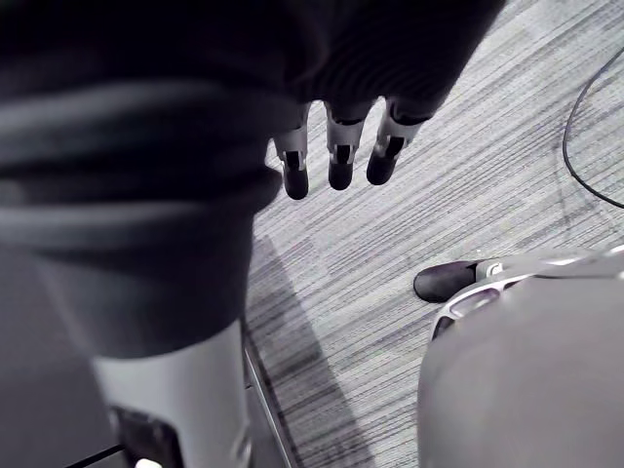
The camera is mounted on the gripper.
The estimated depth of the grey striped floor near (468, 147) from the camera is 57.1 centimeters.
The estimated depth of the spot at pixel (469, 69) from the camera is 59.0 centimeters.
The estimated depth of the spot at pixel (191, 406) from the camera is 7.0 centimeters.
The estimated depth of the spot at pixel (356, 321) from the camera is 60.5 centimeters.
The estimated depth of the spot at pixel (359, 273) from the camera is 61.7 centimeters.
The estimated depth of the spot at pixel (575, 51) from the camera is 51.8 centimeters.
